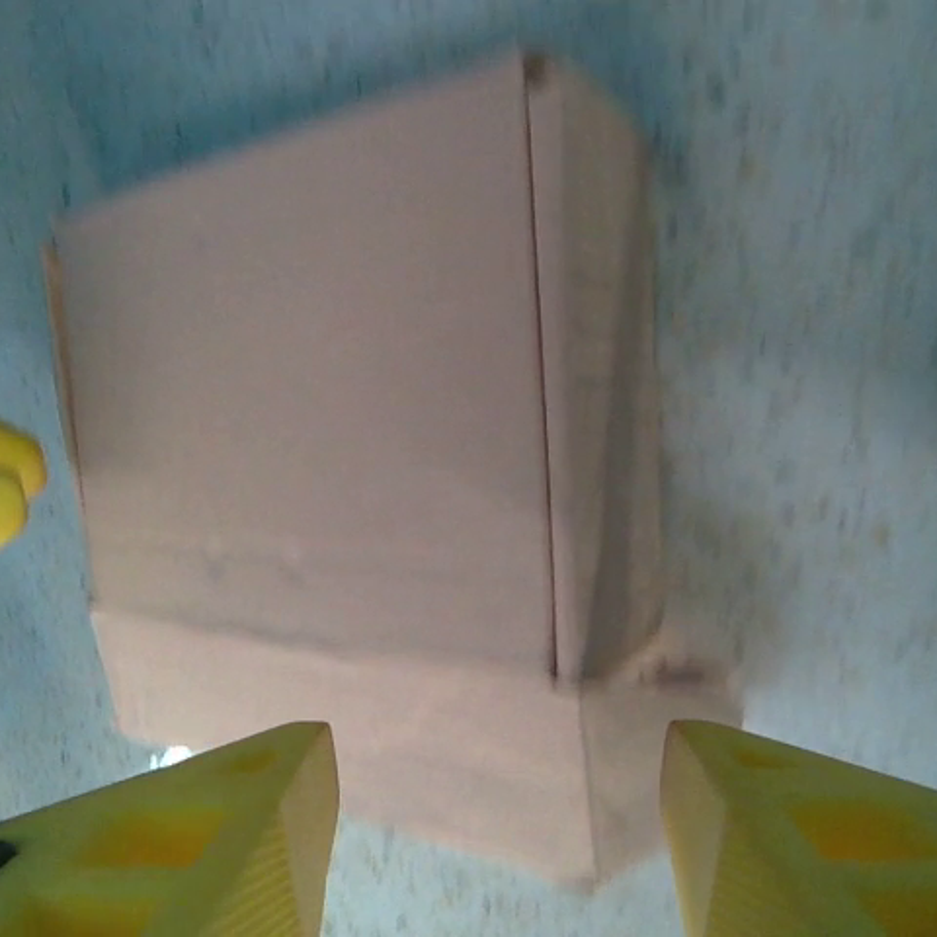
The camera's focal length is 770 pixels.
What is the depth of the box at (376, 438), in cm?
14.7
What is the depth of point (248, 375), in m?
0.160
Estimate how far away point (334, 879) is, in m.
0.237
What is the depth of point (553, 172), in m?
0.118
